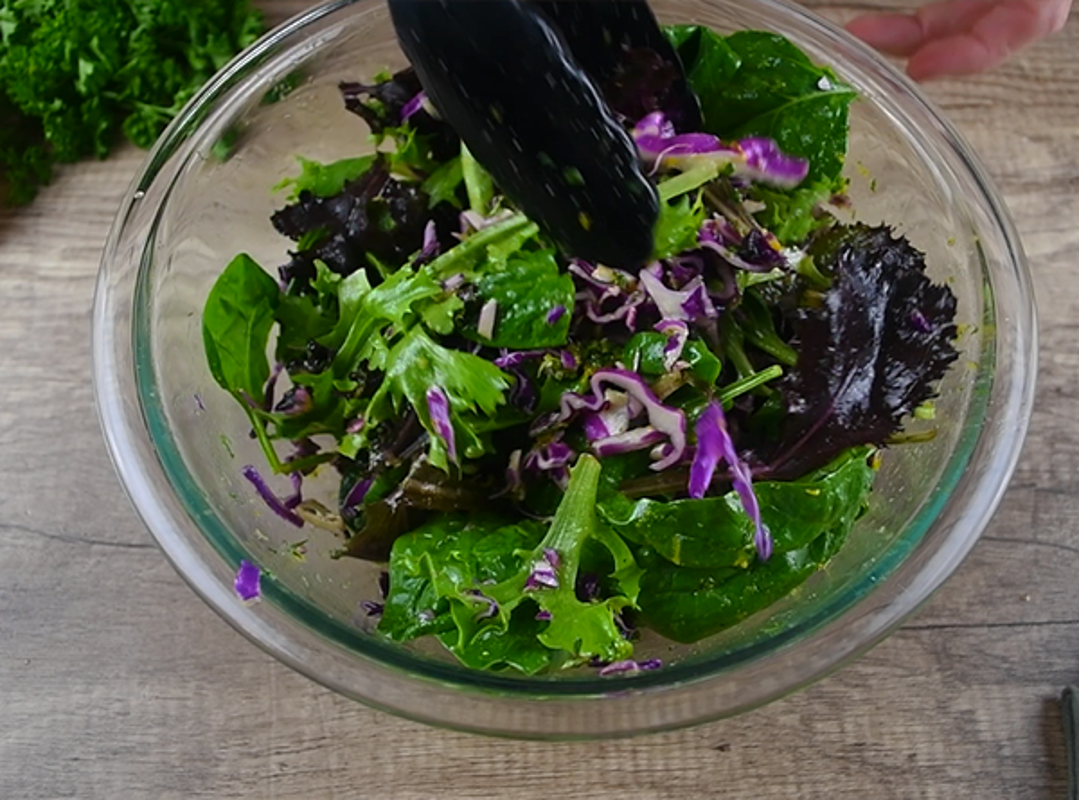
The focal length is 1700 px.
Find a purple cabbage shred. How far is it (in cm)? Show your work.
Position in the image: (738, 471)
Edges: (700, 417), (766, 560)
Size in the image = √((766 − 700)² + (560 − 417)²) = 157 px
Actual size ≈ 4.4 cm
Distance = focal length × actual size ÷ size in the image = 1700 × 4.4 ÷ 157 = 47.6 cm
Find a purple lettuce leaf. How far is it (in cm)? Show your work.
Position in the image: (862, 349)
Edges: (795, 477), (909, 243)
Size in the image = √((909 − 795)² + (477 − 243)²) = 260 px
Actual size ≈ 7.5 cm
Distance = focal length × actual size ÷ size in the image = 1700 × 7.5 ÷ 260 = 49.0 cm
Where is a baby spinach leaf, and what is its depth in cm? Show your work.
Position in the image: (732, 524)
Edges: (617, 531), (865, 495)
Size in the image = √((865 − 617)² + (531 − 495)²) = 251 px
Actual size ≈ 6.8 cm
Distance = focal length × actual size ÷ size in the image = 1700 × 6.8 ÷ 251 = 46.1 cm
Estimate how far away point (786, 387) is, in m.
0.495
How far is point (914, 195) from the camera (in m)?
0.530
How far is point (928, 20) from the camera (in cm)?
59.9
